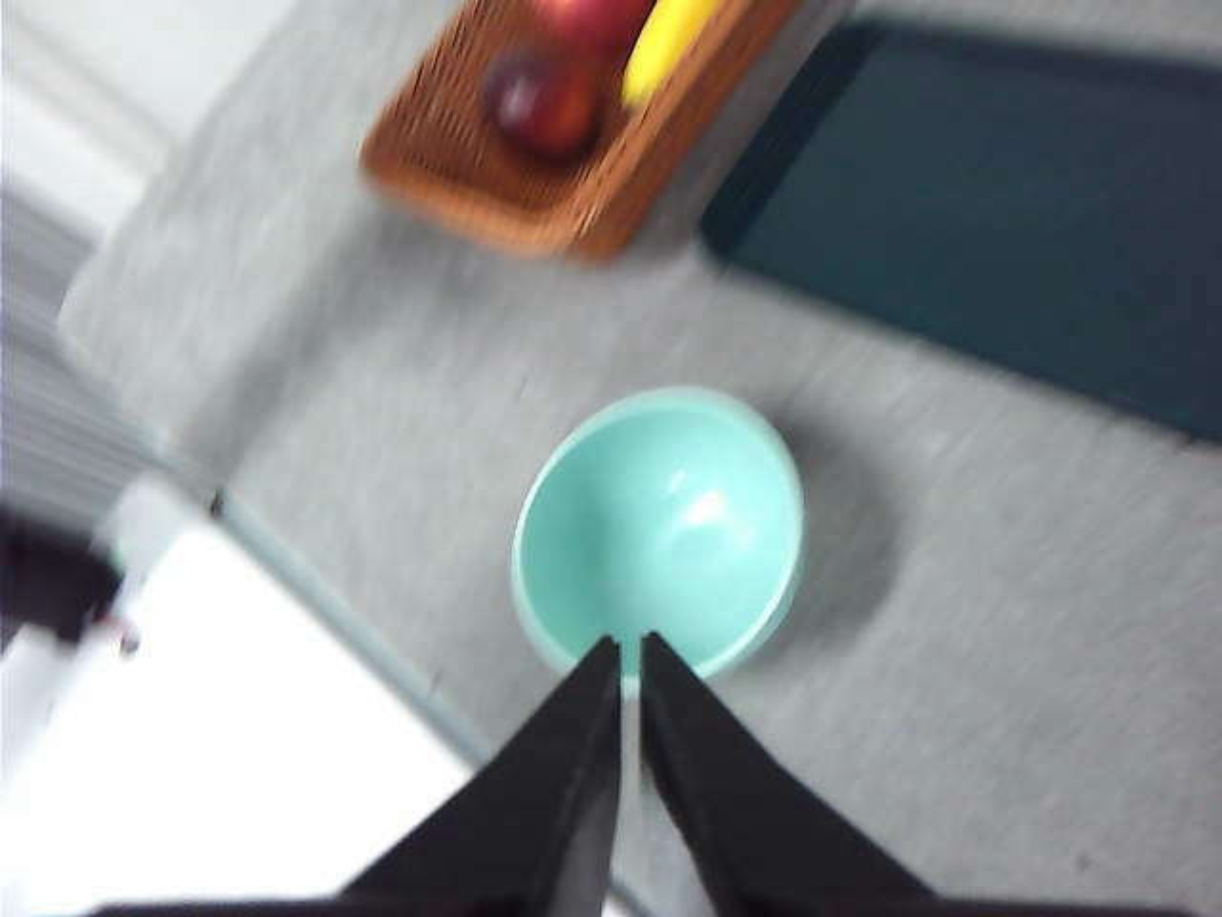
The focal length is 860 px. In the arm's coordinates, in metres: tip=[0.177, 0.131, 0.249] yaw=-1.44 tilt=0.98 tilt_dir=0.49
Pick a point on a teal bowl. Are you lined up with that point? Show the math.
Teal bowl: at (659, 530)
Spot straight below the gripper: (926, 838)
Gap right in the picture: about -0.093 m
Gap up in the picture: about 0.129 m
Picture right, in the arm's axes = (cos(yaw), sin(yaw)) = (cos(-1.44), sin(-1.44)) = (0.130, -0.991)
Picture up, in the arm's axes = (-sin(yaw), cos(yaw)) = (0.991, 0.130)
Move = gap right * picture right + gap up * picture up = -0.093 * (0.130, -0.991) + 0.129 * (0.991, 0.130) = (0.116, 0.109) m
New position = tip + move = (0.177, 0.131) + (0.116, 0.109) = (0.293, 0.240) m
Distance to move = sqrt(0.116^2 + 0.109^2) = 0.159 m
Lined up (within 0.02 m)? 0.159 >= 0.02, so no
